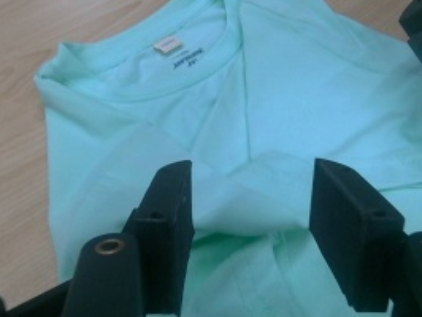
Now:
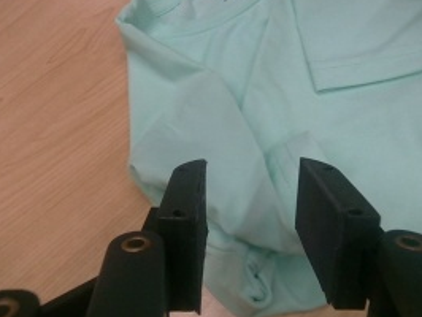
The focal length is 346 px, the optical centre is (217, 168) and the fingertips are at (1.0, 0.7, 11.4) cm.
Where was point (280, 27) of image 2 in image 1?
[227, 112]
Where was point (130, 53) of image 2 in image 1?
[52, 113]
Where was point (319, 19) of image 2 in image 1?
[270, 110]
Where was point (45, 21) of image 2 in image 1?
out of view
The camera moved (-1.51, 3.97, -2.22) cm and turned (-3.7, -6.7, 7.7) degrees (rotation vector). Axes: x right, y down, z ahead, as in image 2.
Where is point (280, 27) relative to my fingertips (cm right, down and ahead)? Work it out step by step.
Match in image 1: (227, 112)
Lens distortion: small
Corrected for the turn = (227, 112) rotated by (3.7, 6.7, -7.7) degrees = (259, 85)
Disparity in y = 85 − 27 = 58 px
Pixels from centre = 85 − 168 = -83 px
Depth = (focal length × move down − pixels from centre × move ahead) ÷ disparity = (346 × 3.97 − (-83) × (-2.22)) ÷ 58 = (1373.62 − 184.26) ÷ 58 = 1189.36 ÷ 58 = 20.5 cm
Right of the camera = (x − centre x) × depth ÷ focal length = (280 − 217) × 20.5 ÷ 346 = 3.7 cm
Down from the camera = (y − centre y) × depth ÷ focal length = (27 − 168) × 20.5 ÷ 346 = -8.4 cm
From the fingertips = (right, down, depth) − fingertips = (3.7, -8.4, 20.5) − (1.0, 0.7, 11.4) = (2.7, -9.1, 9.1) cm
Between the fingers? no
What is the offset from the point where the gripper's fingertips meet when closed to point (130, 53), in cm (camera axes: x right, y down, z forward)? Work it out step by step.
Match in image 1: (52, 113)
Lens distortion: small
Corrected for the turn = (52, 113) rotated by (3.7, 6.7, -7.7) degrees = (91, 112)
Disparity in y = 112 − 53 = 59 px
Pixels from centre = 112 − 168 = -56 px
Depth = (focal length × move down − pixels from centre × move ahead) ÷ disparity = (346 × 3.97 − (-56) × (-2.22)) ÷ 59 = (1373.62 − 124.32) ÷ 59 = 1249.3 ÷ 59 = 21.2 cm
Right of the camera = (x − centre x) × depth ÷ focal length = (130 − 217) × 21.2 ÷ 346 = -5.3 cm
Down from the camera = (y − centre y) × depth ÷ focal length = (53 − 168) × 21.2 ÷ 346 = -7.0 cm
From the fingertips = (right, down, depth) − fingertips = (-5.3, -7.0, 21.2) − (1.0, 0.7, 11.4) = (-6.3, -7.7, 9.8) cm
Between the fingers? no
